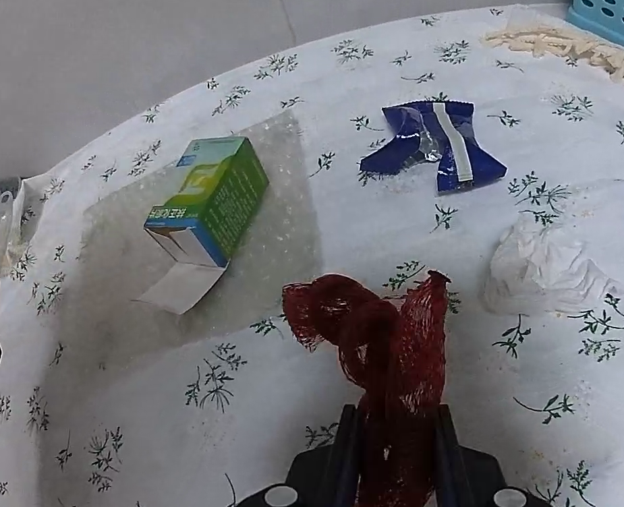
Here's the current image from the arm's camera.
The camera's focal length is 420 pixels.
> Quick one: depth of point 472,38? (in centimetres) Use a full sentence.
Seen from the camera, point 472,38 lies at a depth of 35.6 centimetres.
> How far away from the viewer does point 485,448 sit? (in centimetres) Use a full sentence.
Point 485,448 lies at roughly 16.7 centimetres from the camera.
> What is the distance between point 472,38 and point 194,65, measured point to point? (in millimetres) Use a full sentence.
Between point 472,38 and point 194,65, the distance is 296 millimetres.
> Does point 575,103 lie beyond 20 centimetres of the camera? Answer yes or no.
Yes.
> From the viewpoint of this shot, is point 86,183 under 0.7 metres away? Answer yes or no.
Yes.
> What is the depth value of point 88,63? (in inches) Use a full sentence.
The distance between the lens and point 88,63 is 15.6 inches.
